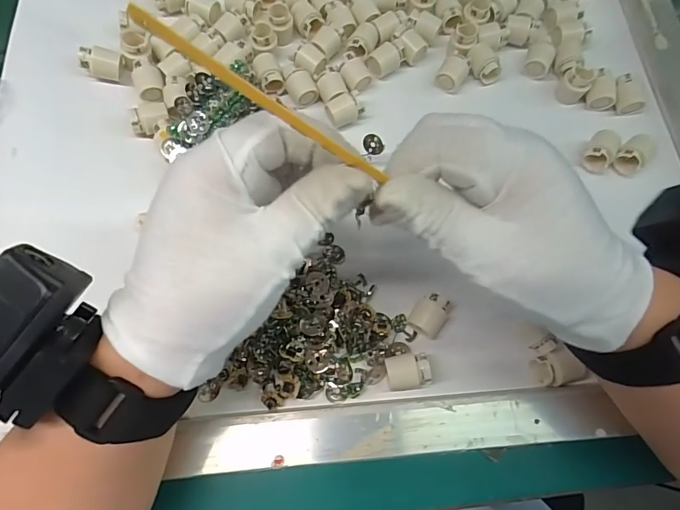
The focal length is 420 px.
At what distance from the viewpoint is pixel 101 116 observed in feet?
1.025

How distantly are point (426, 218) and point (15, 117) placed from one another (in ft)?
0.975

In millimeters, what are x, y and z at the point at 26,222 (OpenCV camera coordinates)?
(-210, -22, 281)

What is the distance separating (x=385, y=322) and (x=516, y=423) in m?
0.096

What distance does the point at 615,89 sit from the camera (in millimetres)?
325

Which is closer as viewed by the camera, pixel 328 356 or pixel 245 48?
pixel 328 356

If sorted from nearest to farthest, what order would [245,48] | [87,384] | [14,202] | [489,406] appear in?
[87,384], [489,406], [14,202], [245,48]

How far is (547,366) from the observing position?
0.256 metres

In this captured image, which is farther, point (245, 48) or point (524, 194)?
point (245, 48)

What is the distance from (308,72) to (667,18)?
0.978 ft

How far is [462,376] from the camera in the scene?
270 millimetres

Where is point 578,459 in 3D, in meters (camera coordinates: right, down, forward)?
(0.141, 0.121, 0.249)

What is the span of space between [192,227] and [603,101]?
33.2 centimetres

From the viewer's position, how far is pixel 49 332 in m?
0.147

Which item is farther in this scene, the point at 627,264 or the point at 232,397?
the point at 232,397

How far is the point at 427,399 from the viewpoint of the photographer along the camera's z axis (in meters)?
0.248

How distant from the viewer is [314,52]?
0.328 metres

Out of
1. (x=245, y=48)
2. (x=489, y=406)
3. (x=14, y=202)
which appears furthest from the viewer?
(x=245, y=48)

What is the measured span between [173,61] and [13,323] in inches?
9.57

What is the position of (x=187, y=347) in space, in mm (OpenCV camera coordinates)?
(-56, 34, 155)

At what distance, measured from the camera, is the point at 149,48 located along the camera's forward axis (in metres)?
0.314

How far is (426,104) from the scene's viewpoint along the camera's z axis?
338 mm

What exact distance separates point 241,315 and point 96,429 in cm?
7.4
